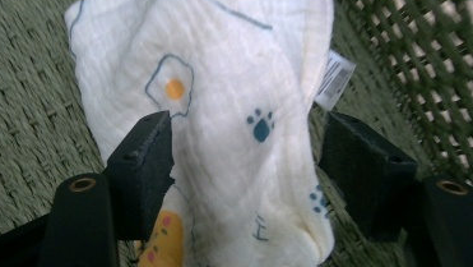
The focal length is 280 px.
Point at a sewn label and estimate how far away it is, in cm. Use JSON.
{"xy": [341, 68], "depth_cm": 17.7}
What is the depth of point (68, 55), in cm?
15.8
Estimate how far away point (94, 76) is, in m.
0.123
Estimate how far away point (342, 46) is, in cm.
17.9
